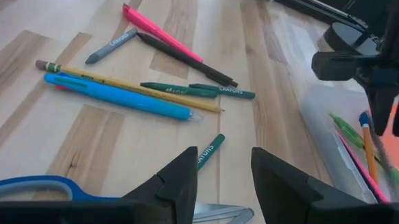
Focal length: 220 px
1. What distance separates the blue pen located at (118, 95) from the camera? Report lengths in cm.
21.0
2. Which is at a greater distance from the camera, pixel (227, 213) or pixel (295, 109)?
pixel (295, 109)
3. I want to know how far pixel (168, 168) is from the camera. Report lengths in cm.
8.0
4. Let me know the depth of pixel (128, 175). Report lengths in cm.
17.7
